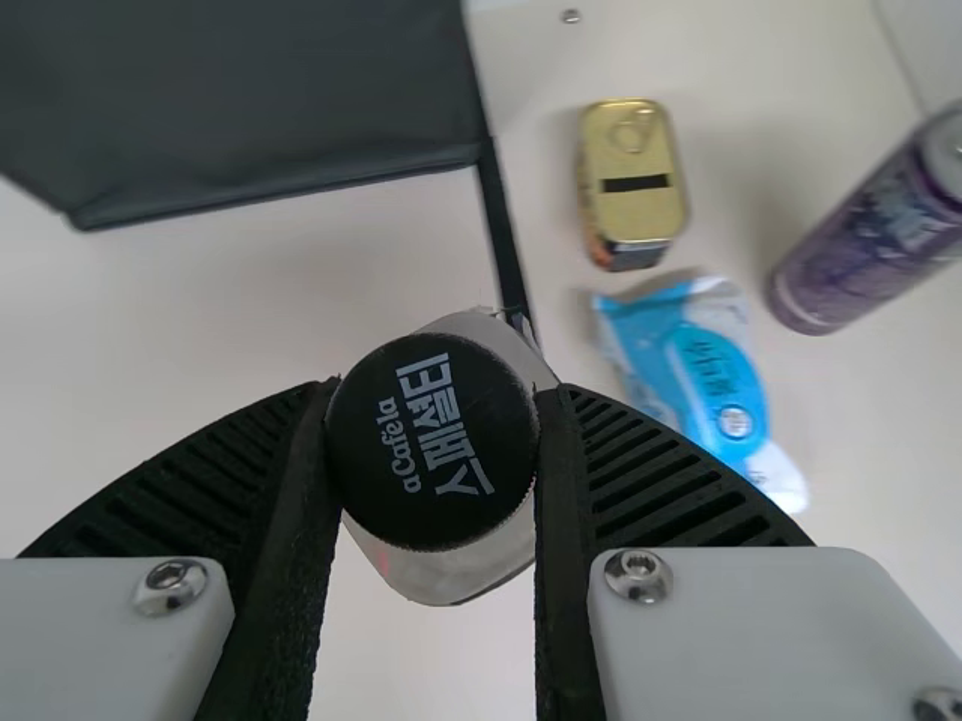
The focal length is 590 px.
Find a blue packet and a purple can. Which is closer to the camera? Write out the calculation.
Blue packet: pixel (707, 377), depth: about 30.4 cm
Purple can: pixel (872, 232), depth: about 27.3 cm
Depths: 27.3 < 30.4
Closer to the camera: purple can
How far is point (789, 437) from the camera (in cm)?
35.5
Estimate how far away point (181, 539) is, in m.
0.076
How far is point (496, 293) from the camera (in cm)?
38.9
